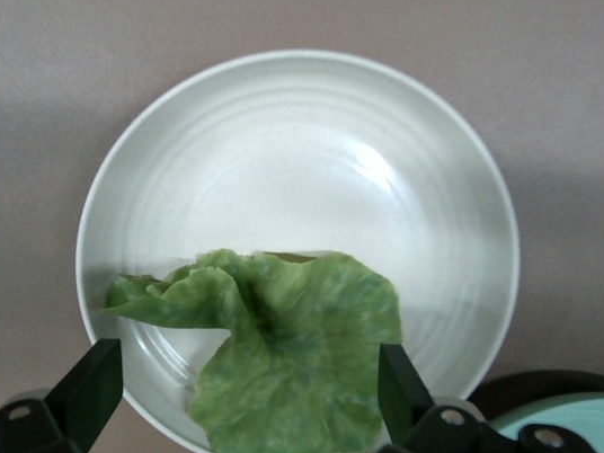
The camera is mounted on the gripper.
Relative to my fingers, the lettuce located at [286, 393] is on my right.
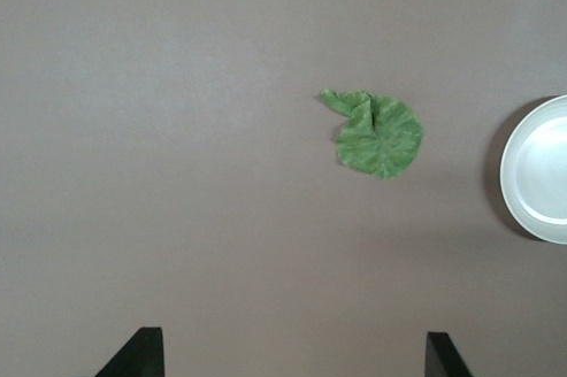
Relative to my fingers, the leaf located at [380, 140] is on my right.
